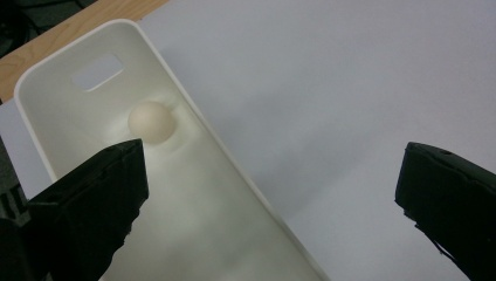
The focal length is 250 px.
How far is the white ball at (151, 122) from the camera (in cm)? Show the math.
Actual size ≈ 4.1 cm
Edge pixels: (135, 107), (167, 138)
Size in pixels = sqrt((167 - 135)^2 + (138 - 107)^2) = 45 px
Depth = focal length * actual size / size in pixels = 250 * 4.1 / 45 = 22.8 cm
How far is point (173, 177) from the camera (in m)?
0.240
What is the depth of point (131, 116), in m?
0.241
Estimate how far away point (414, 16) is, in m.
0.276
